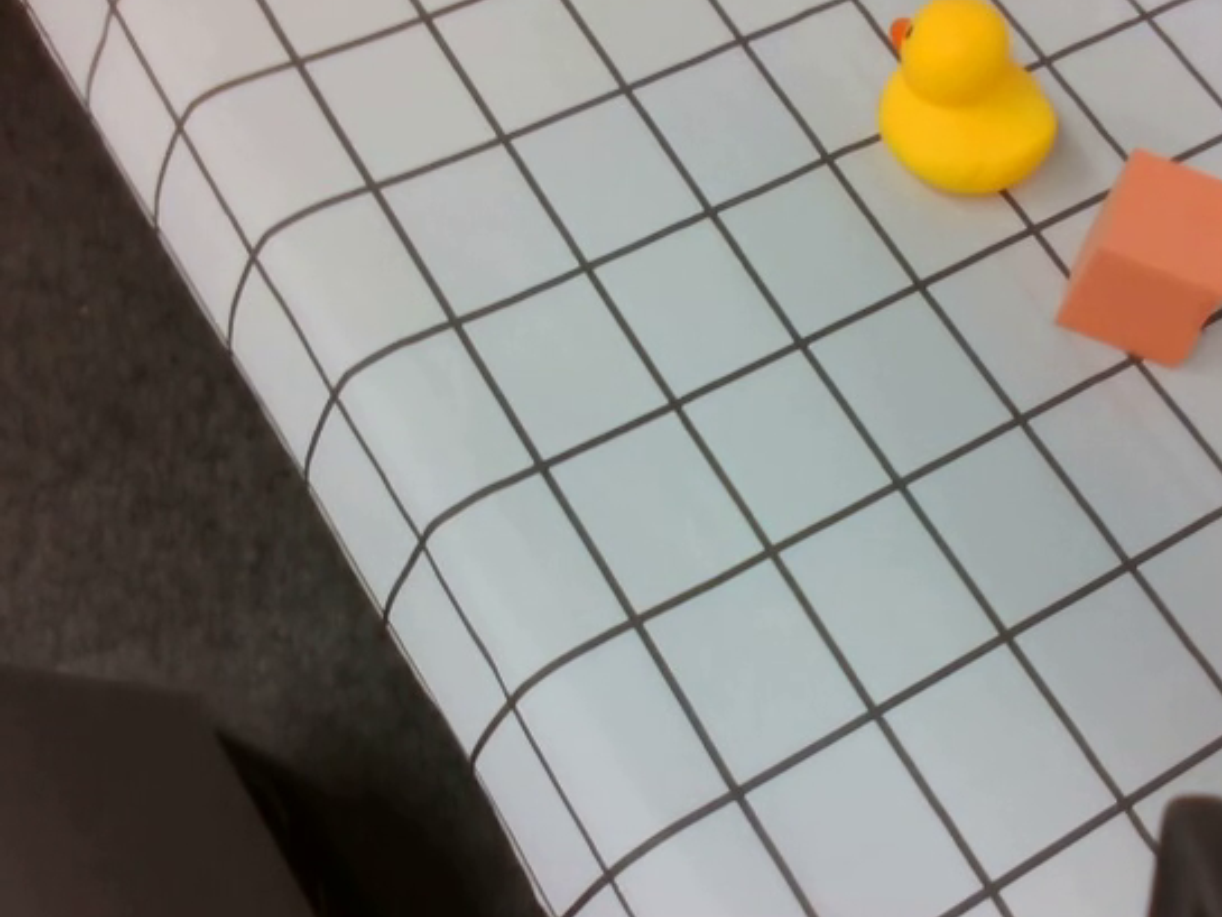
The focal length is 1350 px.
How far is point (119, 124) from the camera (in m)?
0.413
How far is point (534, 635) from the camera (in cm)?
34.1
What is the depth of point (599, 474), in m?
0.356
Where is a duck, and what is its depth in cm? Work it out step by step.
Pixel: (965, 99)
Edge pixels: (911, 20), (1004, 189)
Apparent size = sqrt((1004 - 911)**2 + (189 - 20)**2) = 193 px
Real size ~ 5.5 cm
Distance from the camera = focal length * real size / apparent size = 1350 * 5.5 / 193 = 38.5 cm
